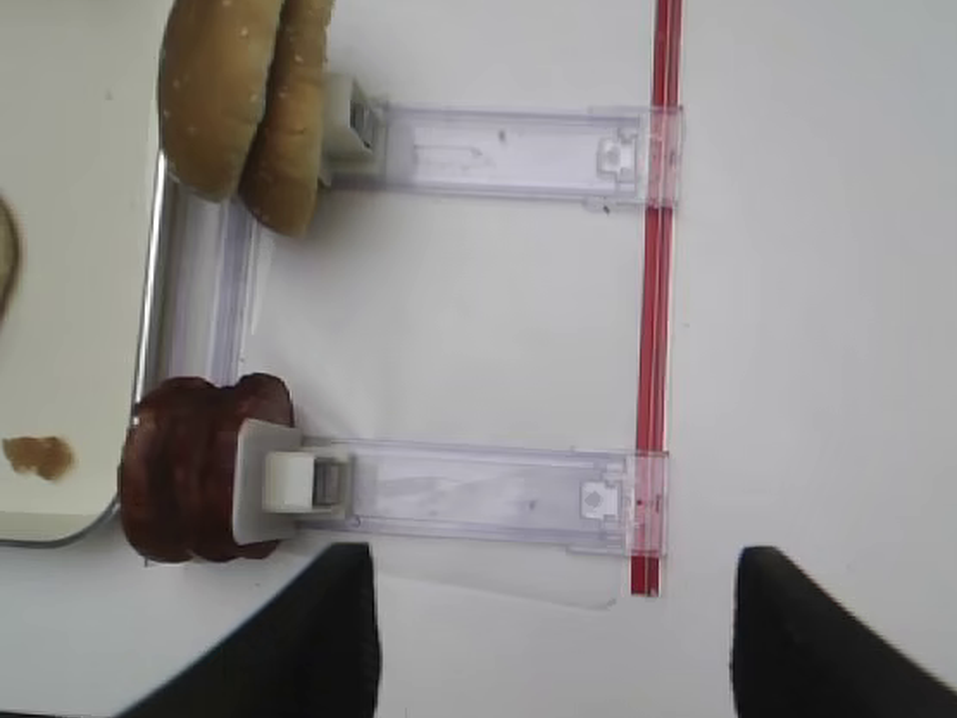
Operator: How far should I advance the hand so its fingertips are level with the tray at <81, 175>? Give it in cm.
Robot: Looks like 24.0 cm.
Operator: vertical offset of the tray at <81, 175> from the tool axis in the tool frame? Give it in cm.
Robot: Shift 2.6 cm up.
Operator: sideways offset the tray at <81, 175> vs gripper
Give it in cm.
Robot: About 18.3 cm to the left, I think.
